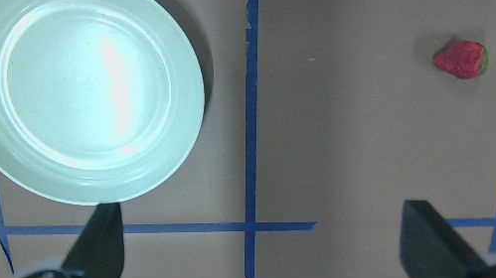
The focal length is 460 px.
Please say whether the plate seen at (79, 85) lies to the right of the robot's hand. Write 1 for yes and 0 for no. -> 0
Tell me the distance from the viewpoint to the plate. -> approximately 386 mm
